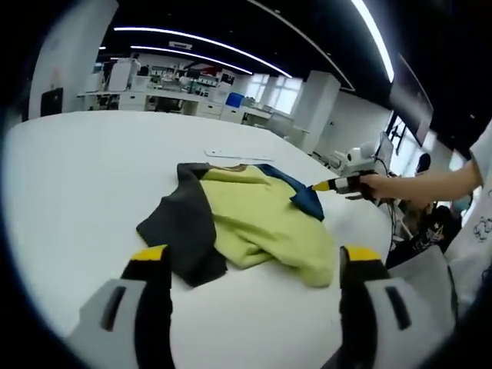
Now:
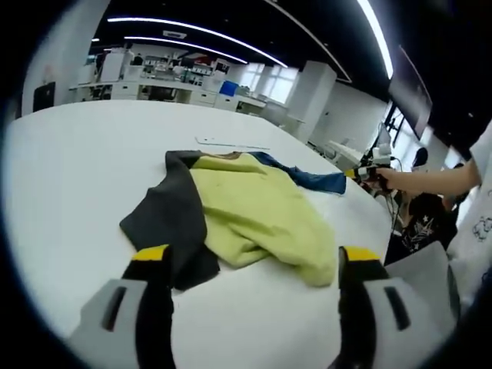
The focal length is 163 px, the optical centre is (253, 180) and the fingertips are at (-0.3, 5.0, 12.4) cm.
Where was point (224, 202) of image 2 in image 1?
[231, 210]
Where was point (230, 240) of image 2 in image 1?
[237, 244]
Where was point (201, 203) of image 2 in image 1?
[211, 211]
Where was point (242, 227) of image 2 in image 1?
[248, 233]
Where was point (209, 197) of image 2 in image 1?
[218, 206]
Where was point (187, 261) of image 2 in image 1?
[198, 262]
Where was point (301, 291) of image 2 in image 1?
[301, 291]
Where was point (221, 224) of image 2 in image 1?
[229, 230]
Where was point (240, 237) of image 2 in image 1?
[246, 242]
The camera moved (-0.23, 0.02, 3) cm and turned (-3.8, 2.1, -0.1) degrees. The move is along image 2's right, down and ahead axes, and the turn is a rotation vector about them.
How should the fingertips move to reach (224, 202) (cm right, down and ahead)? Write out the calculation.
In image 1: (231, 210)
Lens distortion: small
Without the rotation = (231, 210) rotated by (3.8, -2.1, 0.1) degrees = (225, 199)
Parallax in y = 199 - 202 = -3 px, too small to triangulate
Depth ≈ 28.5 cm
Right of the camera ≈ -5.2 cm
Down from the camera ≈ 4.0 cm
Offset = (right, down, depth) - fingertips = (-5.2, 4.0, 28.5) - (-0.3, 5.0, 12.4) = (-4.9, -1.0, 16.1) cm
Between the fingers? no
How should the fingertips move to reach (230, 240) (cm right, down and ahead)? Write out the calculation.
In image 1: (237, 244)
Lens distortion: small
Without the rotation = (237, 244) rotated by (3.8, -2.1, 0.1) degrees = (231, 232)
Parallax in y = 232 - 240 = -8 px, too small to triangulate
Depth ≈ 22.2 cm
Right of the camera ≈ -3.3 cm
Down from the camera ≈ 8.7 cm
Offset = (right, down, depth) - fingertips = (-3.3, 8.7, 22.2) - (-0.3, 5.0, 12.4) = (-3.0, 3.7, 9.8) cm
Between the fingers? no
